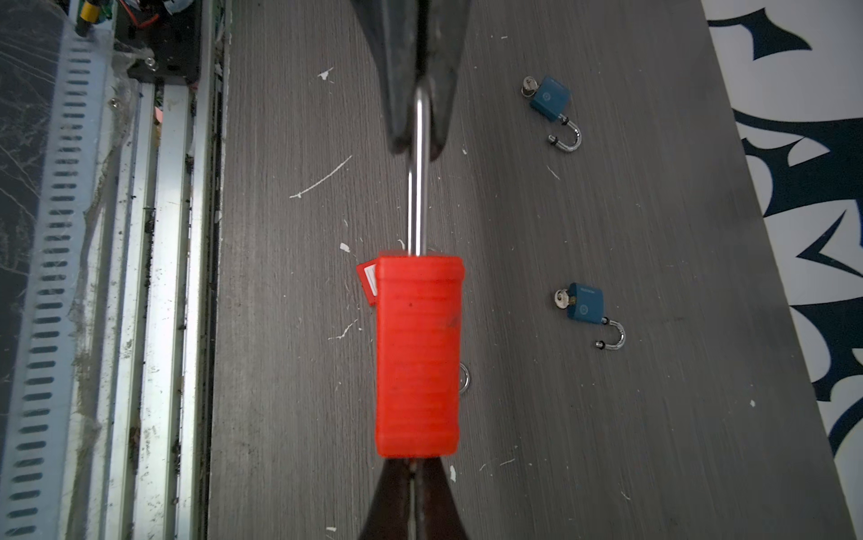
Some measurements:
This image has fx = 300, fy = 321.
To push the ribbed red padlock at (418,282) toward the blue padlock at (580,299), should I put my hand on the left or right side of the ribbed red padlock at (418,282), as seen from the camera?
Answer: left
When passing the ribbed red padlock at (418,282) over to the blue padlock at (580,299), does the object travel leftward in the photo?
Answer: no
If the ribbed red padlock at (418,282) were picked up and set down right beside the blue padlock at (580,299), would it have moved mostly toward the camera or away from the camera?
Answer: away from the camera
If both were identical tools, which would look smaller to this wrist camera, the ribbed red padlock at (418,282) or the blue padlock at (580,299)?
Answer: the blue padlock
